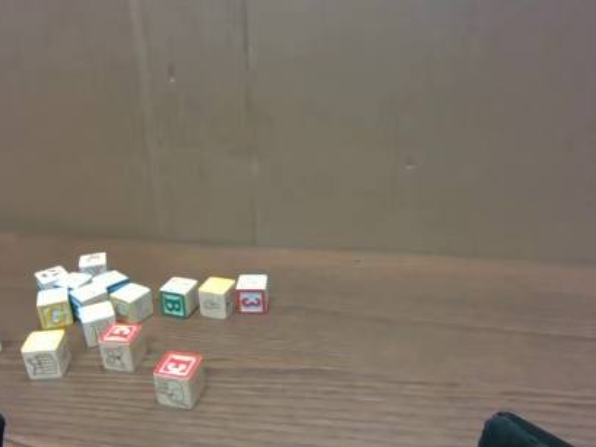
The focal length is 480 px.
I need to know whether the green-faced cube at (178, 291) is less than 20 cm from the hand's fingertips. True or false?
False
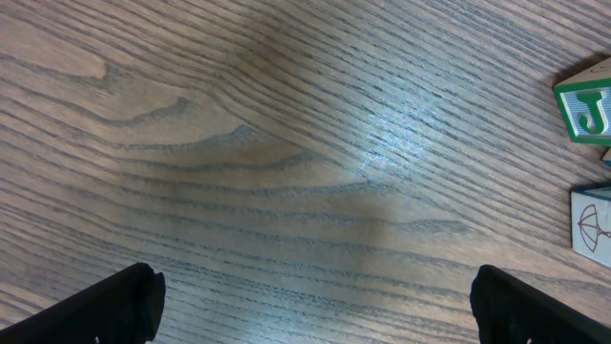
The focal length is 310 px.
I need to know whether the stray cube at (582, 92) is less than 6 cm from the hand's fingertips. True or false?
False
